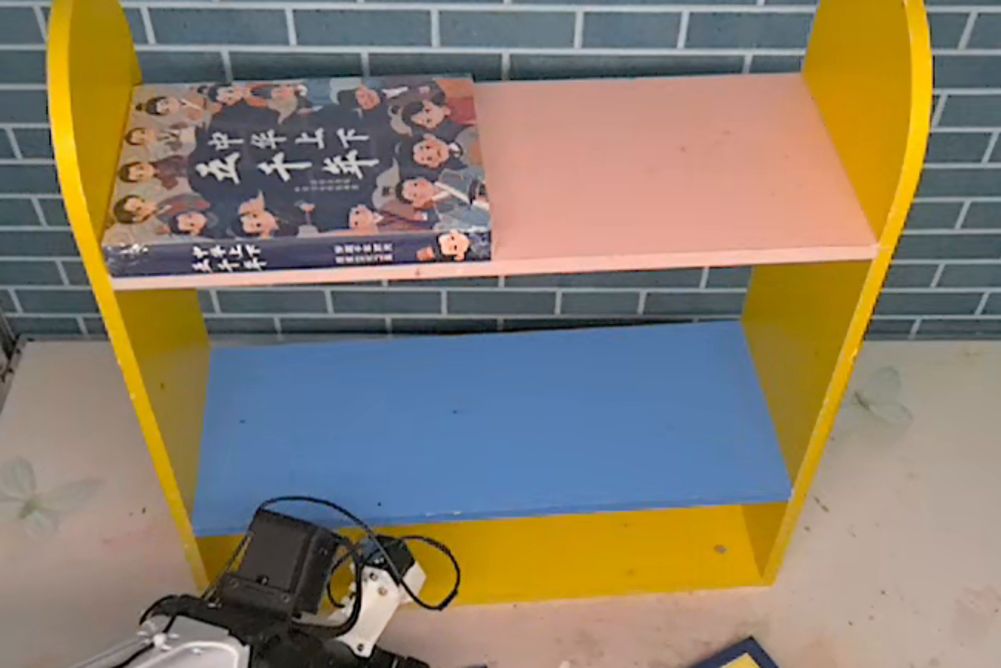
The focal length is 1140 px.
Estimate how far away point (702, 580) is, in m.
1.055
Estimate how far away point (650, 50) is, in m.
1.014
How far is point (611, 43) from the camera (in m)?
1.011
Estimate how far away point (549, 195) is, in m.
0.771
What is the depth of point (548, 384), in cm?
103.1
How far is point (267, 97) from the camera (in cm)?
78.8
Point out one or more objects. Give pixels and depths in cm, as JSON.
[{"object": "colourful illustrated history book", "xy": [290, 170], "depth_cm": 73.6}, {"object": "yellow pink blue bookshelf", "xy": [623, 395], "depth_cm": 102.8}]
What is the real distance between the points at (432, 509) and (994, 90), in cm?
64.6
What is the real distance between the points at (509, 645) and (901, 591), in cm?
36.4
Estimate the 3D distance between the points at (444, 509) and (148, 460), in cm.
23.7
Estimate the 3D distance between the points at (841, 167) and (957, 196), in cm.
41.1
